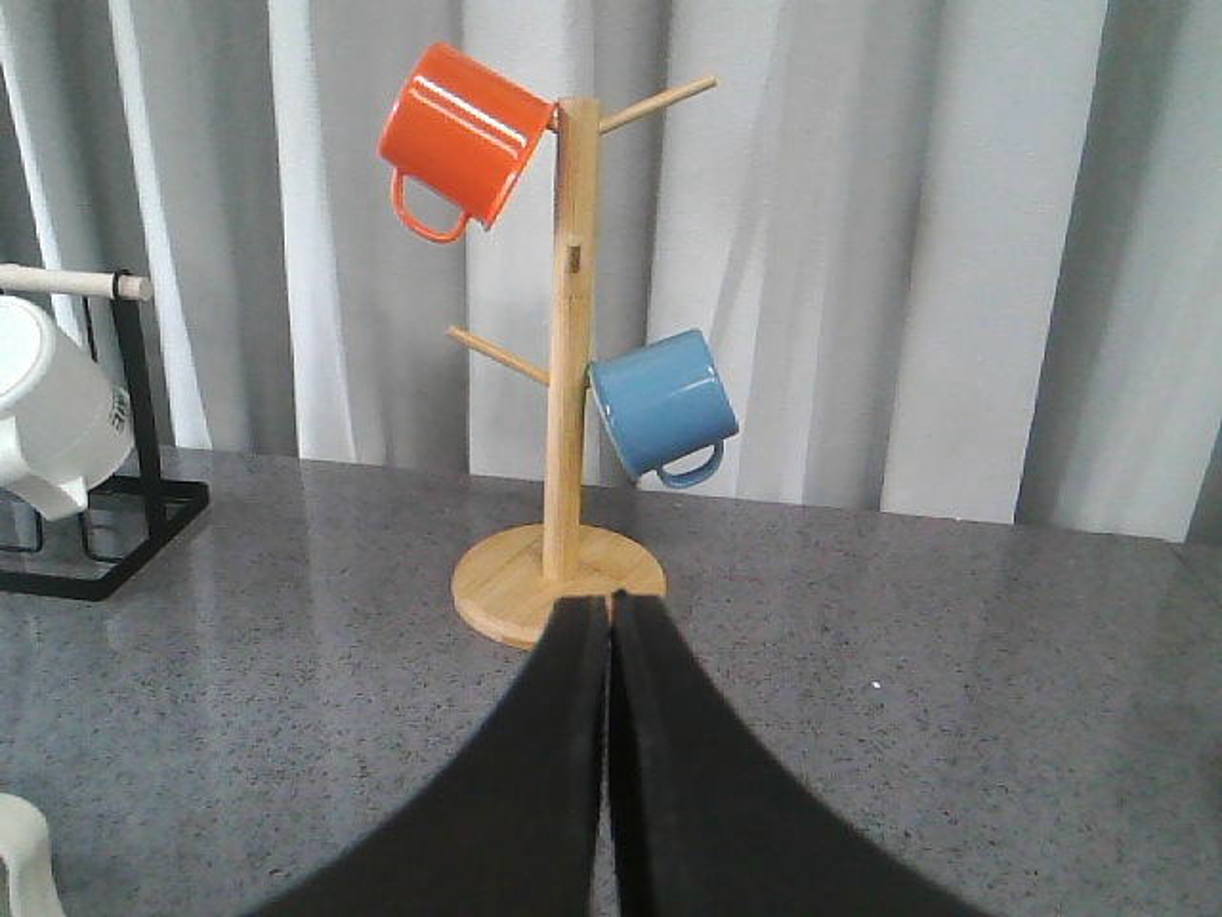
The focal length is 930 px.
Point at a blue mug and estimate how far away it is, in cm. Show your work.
Position in the image: (659, 396)
Endpoints: (609, 437), (724, 392)
Span in the image = √((724 − 609)² + (437 − 392)²) = 123 px
Physical span ≈ 6.8 cm
Distance = focal length × physical span ÷ span in the image = 930 × 6.8 ÷ 123 = 51.4 cm
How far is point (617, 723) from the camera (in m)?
0.098
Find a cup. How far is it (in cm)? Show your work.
Position in the image: (65, 421)
Endpoints: (66, 335), (66, 514)
Span in the image = 514 − 335 = 179 px
Physical span ≈ 10.0 cm
Distance = focal length × physical span ÷ span in the image = 930 × 10.0 ÷ 179 = 52.0 cm
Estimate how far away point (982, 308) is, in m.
0.625
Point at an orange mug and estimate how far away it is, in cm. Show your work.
Position in the image: (464, 128)
Endpoints: (389, 114), (514, 184)
Span in the image = √((514 − 389)² + (184 − 114)²) = 143 px
Physical span ≈ 6.9 cm
Distance = focal length × physical span ÷ span in the image = 930 × 6.9 ÷ 143 = 44.9 cm
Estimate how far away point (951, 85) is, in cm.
57.5
